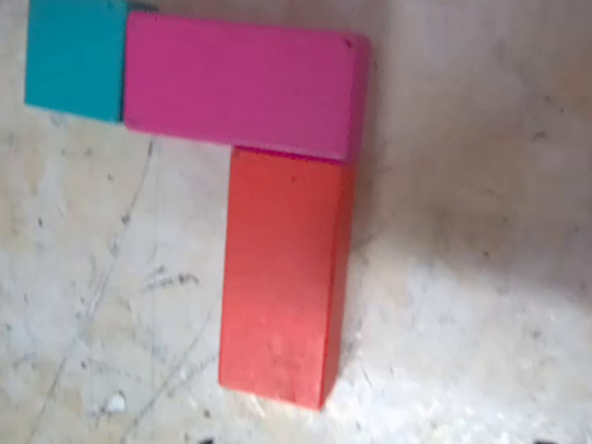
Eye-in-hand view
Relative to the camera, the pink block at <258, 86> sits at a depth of 5.3 inches.
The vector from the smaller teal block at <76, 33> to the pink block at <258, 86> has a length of 2.1 inches.
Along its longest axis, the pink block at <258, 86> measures 2.5 inches.
